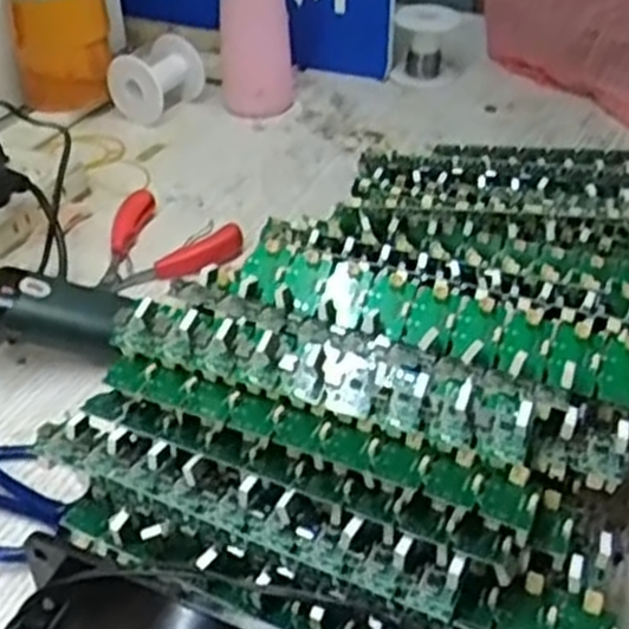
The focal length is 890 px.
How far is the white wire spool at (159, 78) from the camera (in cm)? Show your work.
Edge pixels: (112, 101), (201, 56)
True span ≈ 9.2 cm
Apparent span = sqrt((201 - 112)^2 + (101 - 56)^2) = 100 px
Distance = focal length * true span / apparent span = 890 * 9.2 / 100 = 81.9 cm
